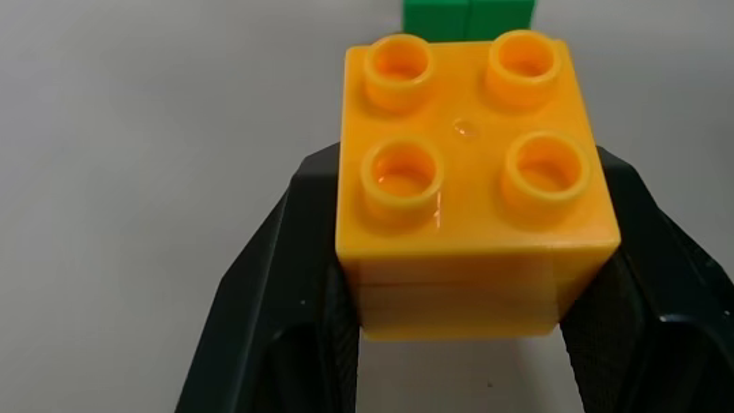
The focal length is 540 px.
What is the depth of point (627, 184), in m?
0.076
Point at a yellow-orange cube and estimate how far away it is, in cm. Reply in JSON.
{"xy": [477, 226], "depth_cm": 6.4}
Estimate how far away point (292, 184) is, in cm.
7.7
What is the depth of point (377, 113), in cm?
7.4
